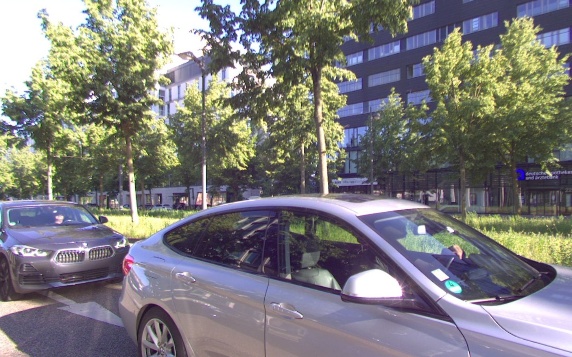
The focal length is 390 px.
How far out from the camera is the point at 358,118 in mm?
51083

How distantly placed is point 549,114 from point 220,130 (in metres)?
22.1

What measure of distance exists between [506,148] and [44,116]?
31574 millimetres

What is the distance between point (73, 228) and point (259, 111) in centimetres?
654

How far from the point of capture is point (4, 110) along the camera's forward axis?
2298 centimetres

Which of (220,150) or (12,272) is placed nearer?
(12,272)

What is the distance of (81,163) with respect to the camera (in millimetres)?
46273

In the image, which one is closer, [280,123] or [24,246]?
[24,246]

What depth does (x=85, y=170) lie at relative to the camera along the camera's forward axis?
45.6m

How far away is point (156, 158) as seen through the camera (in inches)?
1554

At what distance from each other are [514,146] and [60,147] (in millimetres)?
29007

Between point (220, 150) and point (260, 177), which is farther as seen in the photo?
point (260, 177)

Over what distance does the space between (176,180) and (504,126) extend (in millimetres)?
42090

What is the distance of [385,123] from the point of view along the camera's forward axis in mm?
32823

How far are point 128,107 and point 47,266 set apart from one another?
11070 mm

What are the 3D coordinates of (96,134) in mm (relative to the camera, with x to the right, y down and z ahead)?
(-20808, -4633, 43602)

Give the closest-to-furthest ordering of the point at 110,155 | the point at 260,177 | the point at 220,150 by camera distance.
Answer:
the point at 220,150
the point at 110,155
the point at 260,177

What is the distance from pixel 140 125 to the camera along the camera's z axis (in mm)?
16426

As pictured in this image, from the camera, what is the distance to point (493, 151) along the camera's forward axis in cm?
2818

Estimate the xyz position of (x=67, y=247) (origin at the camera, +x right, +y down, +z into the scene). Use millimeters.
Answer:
(-3336, 1022, 5992)

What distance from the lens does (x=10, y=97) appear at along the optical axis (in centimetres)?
2225

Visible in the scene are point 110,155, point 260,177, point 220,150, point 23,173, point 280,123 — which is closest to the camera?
point 280,123

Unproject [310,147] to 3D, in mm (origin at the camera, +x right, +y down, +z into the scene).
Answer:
(1717, -2076, 27640)
